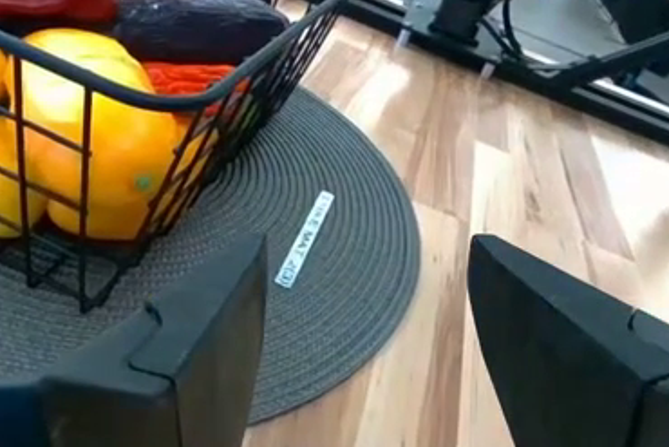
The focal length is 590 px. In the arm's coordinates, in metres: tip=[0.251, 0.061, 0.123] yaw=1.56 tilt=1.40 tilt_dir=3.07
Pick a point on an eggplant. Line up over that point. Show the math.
Eggplant: at (207, 28)
Where the gripper would land: below the picture
Gap right in the picture ≈ -0.061 m
Gap up in the picture ≈ 0.211 m
Picture right, in the arm's axes = (cos(yaw), sin(yaw)) = (cos(1.56), sin(1.56)) = (0.011, 1.000)
Picture up, in the arm's axes = (-sin(yaw), cos(yaw)) = (-1.000, 0.011)
Move = gap right × picture right + gap up × picture up = -0.061 × (0.011, 1.000) + 0.211 × (-1.000, 0.011) = (-0.212, -0.059) m
New position = tip + move = (0.251, 0.061) + (-0.212, -0.059) = (0.039, 0.002) m
Distance to move = √((-0.212)² + (-0.059)²) = 0.220 m
Lined up already (within 0.02 m)? 0.220 ≥ 0.02, so no
